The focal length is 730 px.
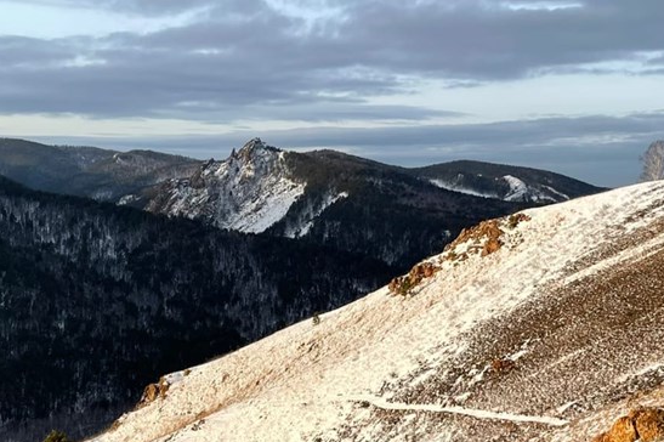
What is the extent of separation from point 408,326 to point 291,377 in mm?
8575

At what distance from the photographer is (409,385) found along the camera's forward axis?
3921 centimetres

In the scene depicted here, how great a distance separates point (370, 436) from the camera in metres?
35.5

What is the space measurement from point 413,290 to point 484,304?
782cm

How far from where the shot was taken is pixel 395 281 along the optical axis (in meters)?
55.7

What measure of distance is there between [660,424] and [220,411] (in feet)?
113

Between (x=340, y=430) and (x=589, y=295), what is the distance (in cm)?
1606

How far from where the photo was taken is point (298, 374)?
49186 millimetres

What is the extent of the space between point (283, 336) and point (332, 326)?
4898 millimetres

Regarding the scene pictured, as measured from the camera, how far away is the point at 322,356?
5039 cm

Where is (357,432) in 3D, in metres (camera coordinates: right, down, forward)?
(1.38, 10.72, 36.70)

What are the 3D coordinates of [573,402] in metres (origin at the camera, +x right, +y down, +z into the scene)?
(10.11, 7.61, 29.30)

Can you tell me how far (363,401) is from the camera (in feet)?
131

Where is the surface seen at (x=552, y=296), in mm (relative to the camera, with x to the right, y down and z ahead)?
(13384, 4618, 42757)

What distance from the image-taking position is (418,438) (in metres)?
32.8

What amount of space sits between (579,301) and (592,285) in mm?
2171

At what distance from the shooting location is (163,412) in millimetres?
56521

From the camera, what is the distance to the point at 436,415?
34.3 m
